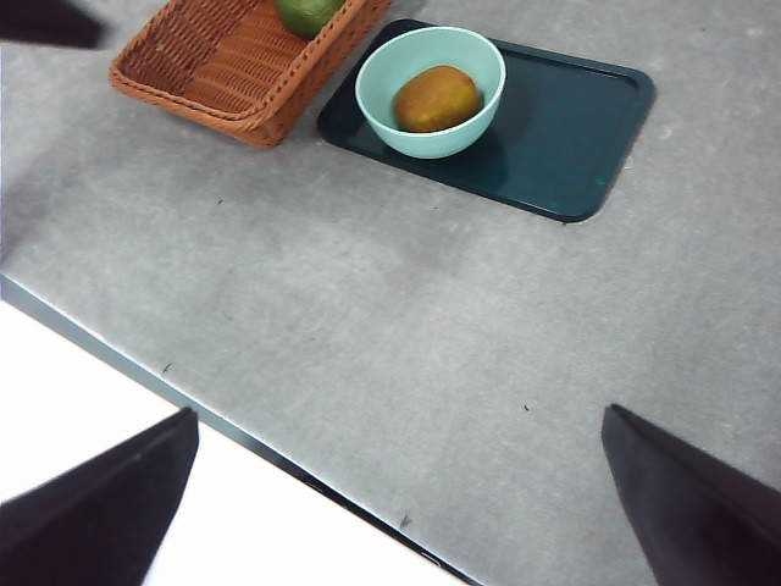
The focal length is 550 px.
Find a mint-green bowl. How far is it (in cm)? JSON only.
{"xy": [415, 55], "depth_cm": 48.2}
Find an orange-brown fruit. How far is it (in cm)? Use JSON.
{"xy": [437, 98], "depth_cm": 44.6}
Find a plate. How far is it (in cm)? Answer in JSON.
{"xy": [568, 136], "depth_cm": 46.2}
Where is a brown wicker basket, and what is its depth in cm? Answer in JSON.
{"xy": [233, 61], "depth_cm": 57.0}
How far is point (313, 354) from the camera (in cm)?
41.5
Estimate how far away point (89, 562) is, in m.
0.087
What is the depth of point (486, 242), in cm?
43.5
